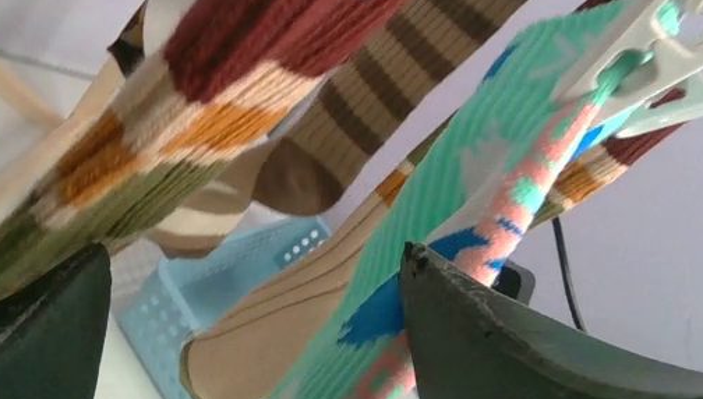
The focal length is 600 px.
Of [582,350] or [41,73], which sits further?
[41,73]

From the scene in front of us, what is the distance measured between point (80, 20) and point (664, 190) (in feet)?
2.280

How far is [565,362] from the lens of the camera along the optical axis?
0.082 meters

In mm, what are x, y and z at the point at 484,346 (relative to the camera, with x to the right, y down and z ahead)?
(20, 23, 98)

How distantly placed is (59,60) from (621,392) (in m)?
0.750

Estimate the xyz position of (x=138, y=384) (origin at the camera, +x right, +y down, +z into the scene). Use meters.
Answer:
(-0.178, 0.155, 0.483)

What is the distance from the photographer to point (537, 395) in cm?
8.0

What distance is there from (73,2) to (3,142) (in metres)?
0.196

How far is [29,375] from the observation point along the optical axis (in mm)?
90

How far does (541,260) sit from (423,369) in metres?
0.687

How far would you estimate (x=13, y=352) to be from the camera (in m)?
0.083

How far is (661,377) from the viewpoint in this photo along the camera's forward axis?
0.244 ft

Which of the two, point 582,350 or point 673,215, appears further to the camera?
point 673,215

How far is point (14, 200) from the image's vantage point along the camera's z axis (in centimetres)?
49.8

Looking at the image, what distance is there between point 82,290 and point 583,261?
72.3cm

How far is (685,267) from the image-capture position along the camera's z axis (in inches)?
27.98

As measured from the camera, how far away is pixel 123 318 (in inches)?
20.09

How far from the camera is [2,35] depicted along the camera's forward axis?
60.8 cm

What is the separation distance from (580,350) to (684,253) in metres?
0.706

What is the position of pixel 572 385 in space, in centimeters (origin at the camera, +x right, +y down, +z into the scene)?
(2.4, 2.1, 7.2)
